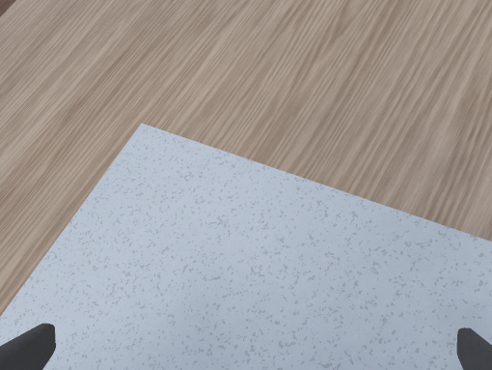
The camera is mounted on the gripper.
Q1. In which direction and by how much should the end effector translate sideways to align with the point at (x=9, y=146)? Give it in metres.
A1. left 0.160 m

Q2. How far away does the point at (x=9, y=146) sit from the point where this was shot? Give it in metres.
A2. roughly 0.297 m

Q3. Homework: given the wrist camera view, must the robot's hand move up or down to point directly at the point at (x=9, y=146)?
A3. up

